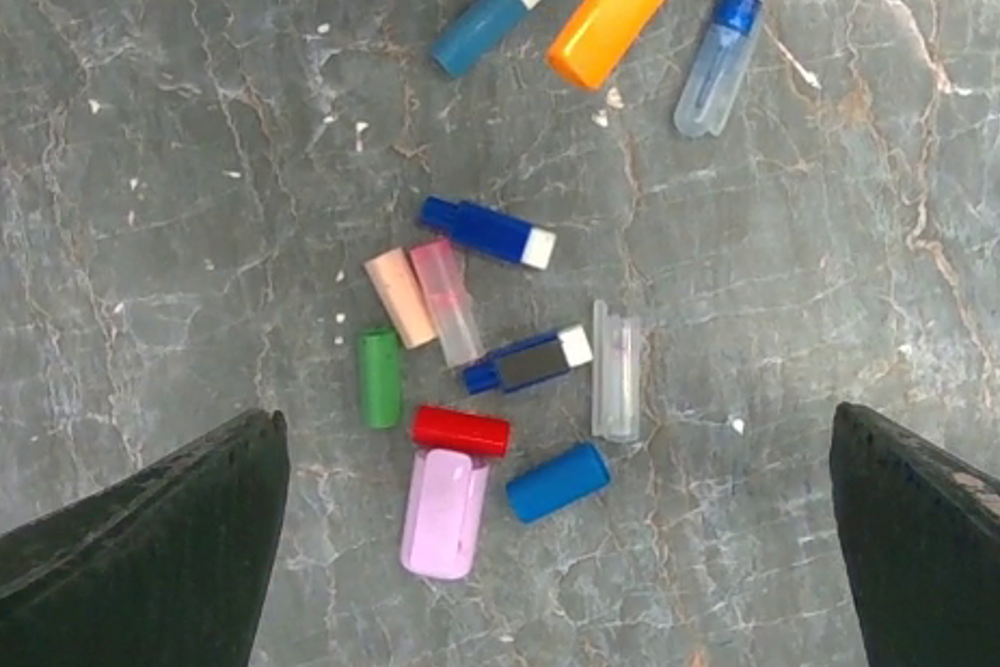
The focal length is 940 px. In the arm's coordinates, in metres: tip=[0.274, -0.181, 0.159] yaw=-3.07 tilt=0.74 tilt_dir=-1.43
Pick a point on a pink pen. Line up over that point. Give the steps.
Pink pen: at (441, 527)
Where the gripper would land: (592, 308)
Gap right in the image ≈ -0.047 m
Gap up in the image ≈ -0.068 m
Image right, in the arm's axes = (cos(yaw), sin(yaw)) = (cos(-3.07), sin(-3.07)) = (-0.997, -0.072)
Image up, in the arm's axes = (-sin(yaw), cos(yaw)) = (0.072, -0.997)
Move = gap right · image right + gap up · image up = -0.047 · (-0.997, -0.072) + (-0.068) · (0.072, -0.997) = (0.042, 0.071) m
Goal = tip + move = (0.274, -0.181) + (0.042, 0.071) = (0.316, -0.110) m
Distance to move = √(0.042² + 0.071²) = 0.082 m
Lined up to begin with (within 0.02 m)? 0.082 ≥ 0.02, so no
